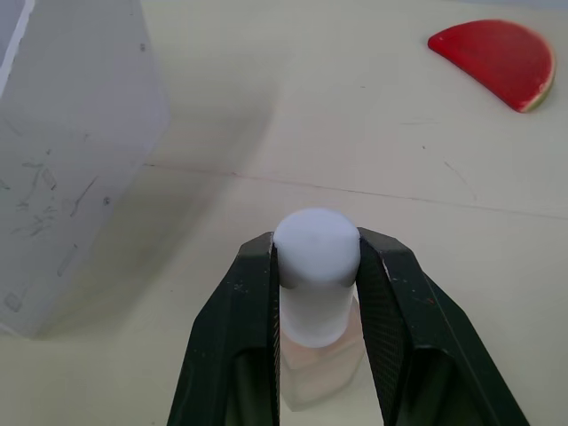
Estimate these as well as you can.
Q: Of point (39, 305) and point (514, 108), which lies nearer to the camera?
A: point (39, 305)
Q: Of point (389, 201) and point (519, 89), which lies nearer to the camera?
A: point (389, 201)
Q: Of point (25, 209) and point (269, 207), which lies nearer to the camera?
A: point (25, 209)
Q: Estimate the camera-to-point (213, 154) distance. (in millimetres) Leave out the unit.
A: 267
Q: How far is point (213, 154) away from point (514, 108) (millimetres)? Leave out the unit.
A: 262
